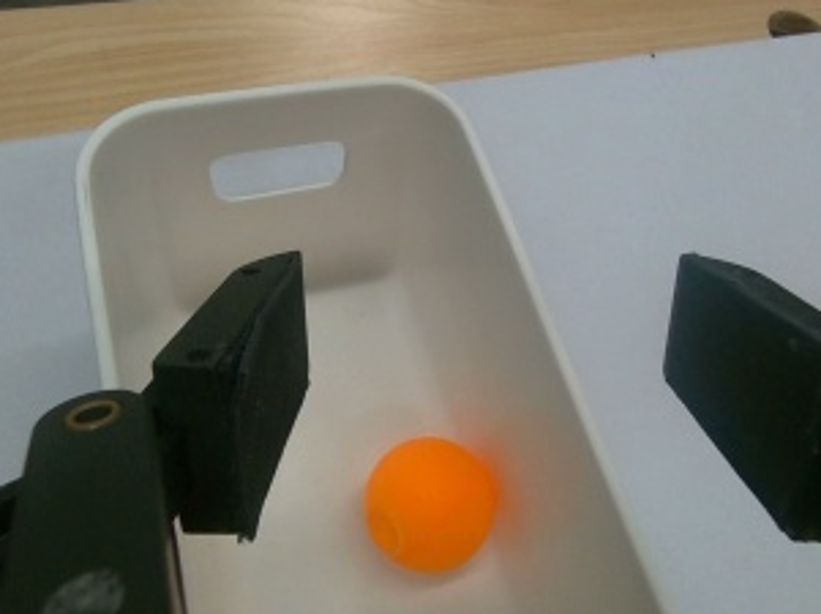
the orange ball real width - 0.04 m.
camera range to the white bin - 0.17 m.
